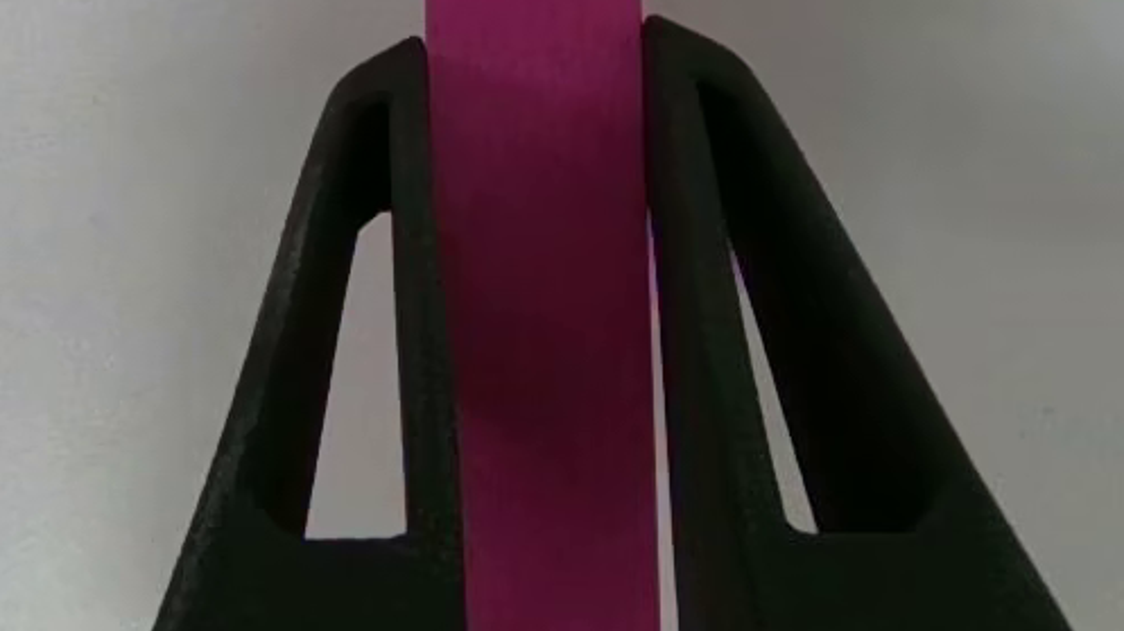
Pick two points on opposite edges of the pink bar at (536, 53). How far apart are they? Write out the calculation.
Real span ≈ 1.7 cm
Edge pixels: (430, 57), (638, 51)
Span in pixels = √((638 − 430)² + (57 − 51)²) = 208 px
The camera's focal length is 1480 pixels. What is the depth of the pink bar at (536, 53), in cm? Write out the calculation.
Depth = focal length × real span ÷ span in pixels = 1480 × 1.7 ÷ 208 = 12.1 cm
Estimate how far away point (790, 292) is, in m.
0.106
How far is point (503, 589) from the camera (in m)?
0.121
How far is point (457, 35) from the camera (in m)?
0.123
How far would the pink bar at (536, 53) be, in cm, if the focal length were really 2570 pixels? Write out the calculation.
Depth = focal length × real span ÷ span in pixels = 2570 × 1.7 ÷ 208 = 21.0 cm
